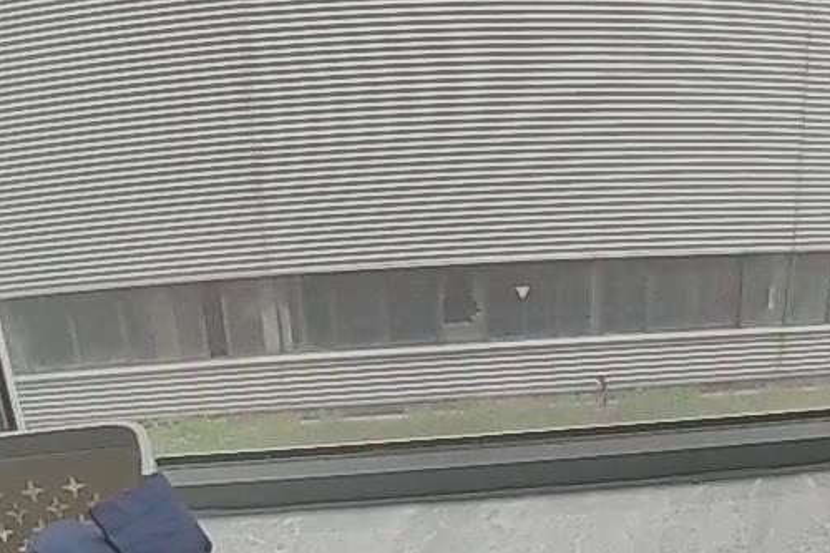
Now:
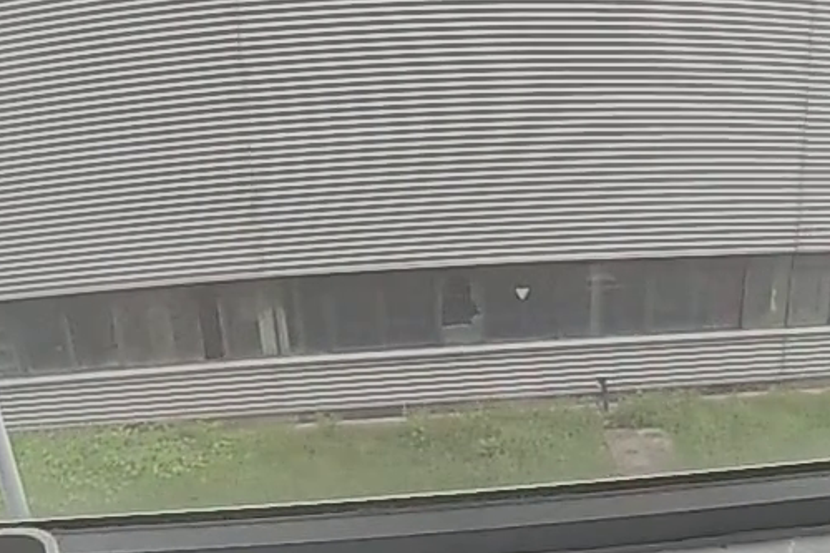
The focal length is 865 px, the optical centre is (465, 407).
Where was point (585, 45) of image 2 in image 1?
[572, 45]
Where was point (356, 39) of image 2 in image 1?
[376, 38]
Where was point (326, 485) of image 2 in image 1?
[345, 429]
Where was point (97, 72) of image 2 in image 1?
[153, 64]
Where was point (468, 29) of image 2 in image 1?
[472, 30]
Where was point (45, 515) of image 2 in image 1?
hidden
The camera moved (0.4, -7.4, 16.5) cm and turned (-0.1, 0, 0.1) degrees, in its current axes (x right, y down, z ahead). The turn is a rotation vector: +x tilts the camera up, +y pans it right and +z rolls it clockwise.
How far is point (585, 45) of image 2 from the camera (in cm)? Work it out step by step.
Same point in image 1: (572, 45)
Lens distortion: too large to triangulate
Estimated depth ≈ 97.5 cm
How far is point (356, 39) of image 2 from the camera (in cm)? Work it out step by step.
Same point in image 1: (376, 38)
Lens distortion: too large to triangulate
Estimated depth ≈ 94.3 cm
